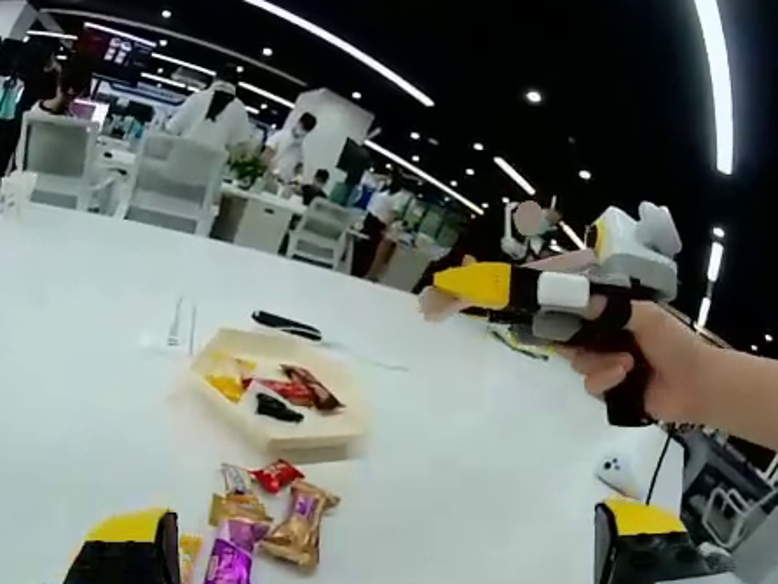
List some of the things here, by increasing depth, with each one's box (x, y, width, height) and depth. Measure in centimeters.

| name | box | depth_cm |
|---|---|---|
| gold wrapped candy | [258, 479, 80, 91] | 22.8 |
| gold wrapped candy | [209, 492, 61, 34] | 23.7 |
| red wrapped candy | [251, 460, 53, 33] | 28.2 |
| yellow wrapped candy | [206, 356, 50, 47] | 36.4 |
| red wrapped candy | [244, 378, 72, 30] | 40.1 |
| beige tray | [192, 328, 176, 129] | 40.7 |
| red wrapped candy | [281, 364, 63, 49] | 42.3 |
| white office chair | [115, 131, 112, 106] | 144.3 |
| green potted plant | [229, 153, 38, 35] | 275.9 |
| white office chair | [286, 197, 77, 73] | 305.2 |

